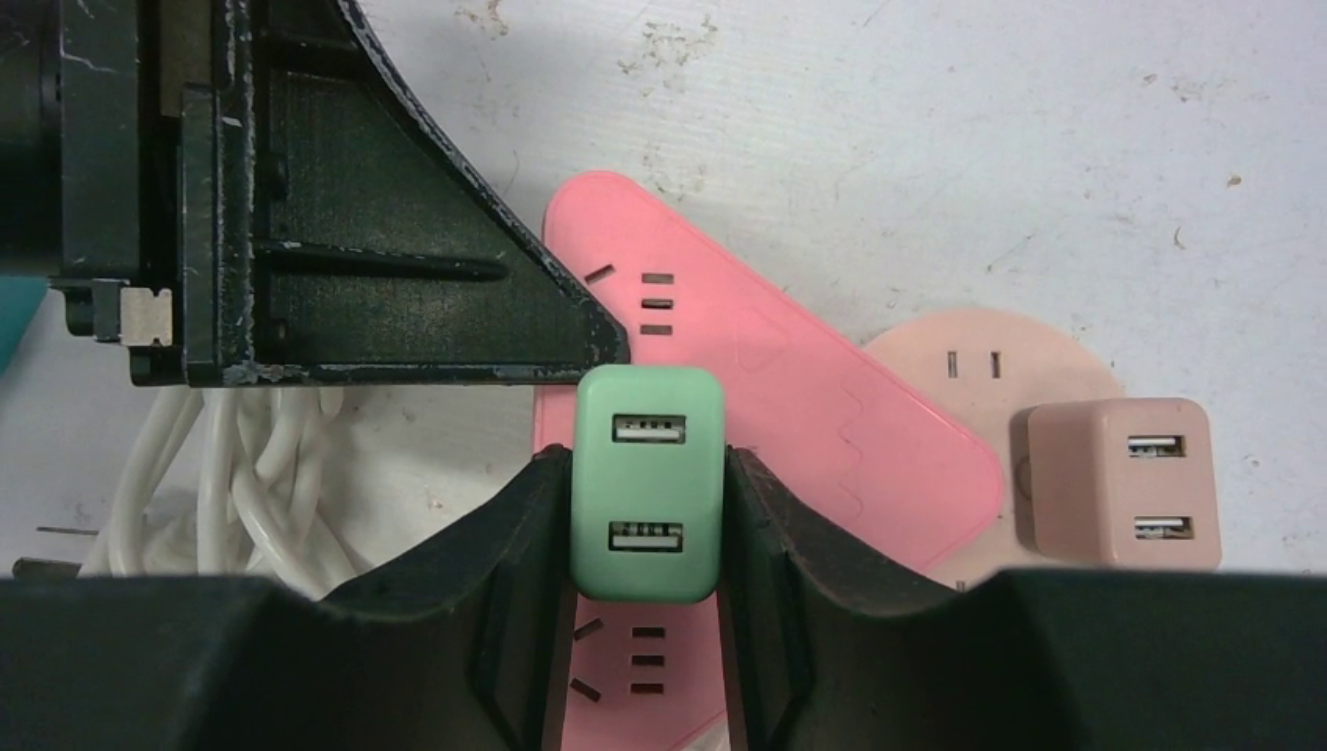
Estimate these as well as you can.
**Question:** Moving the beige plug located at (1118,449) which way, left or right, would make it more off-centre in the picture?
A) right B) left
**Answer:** A) right

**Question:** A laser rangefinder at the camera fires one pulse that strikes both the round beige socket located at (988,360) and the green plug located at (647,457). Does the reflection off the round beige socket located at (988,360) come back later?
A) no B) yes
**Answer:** B) yes

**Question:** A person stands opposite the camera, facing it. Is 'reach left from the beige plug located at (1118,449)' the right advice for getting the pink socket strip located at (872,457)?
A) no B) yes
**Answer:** A) no

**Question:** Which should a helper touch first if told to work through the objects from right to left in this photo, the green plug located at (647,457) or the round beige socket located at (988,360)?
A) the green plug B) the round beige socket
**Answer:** B) the round beige socket

